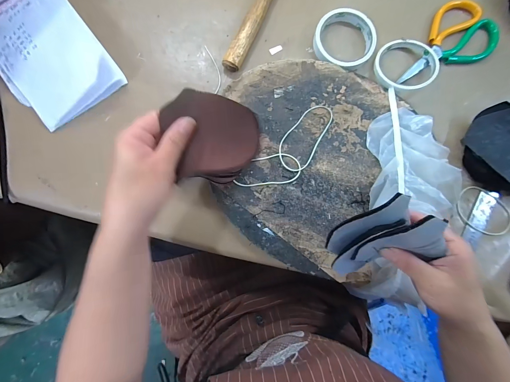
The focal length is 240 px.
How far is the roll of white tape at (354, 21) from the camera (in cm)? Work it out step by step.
Endpoints: (313, 39), (377, 39)
Actual size ≈ 9.6 cm
Size in the image = 377 - 313 = 64 px
Distance = focal length * actual size / size in the image = 240 * 9.6 / 64 = 36.0 cm
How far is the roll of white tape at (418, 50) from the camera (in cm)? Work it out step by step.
Endpoints: (373, 65), (439, 65)
Actual size ≈ 9.8 cm
Size in the image = 439 - 373 = 66 px
Distance = focal length * actual size / size in the image = 240 * 9.8 / 66 = 35.6 cm
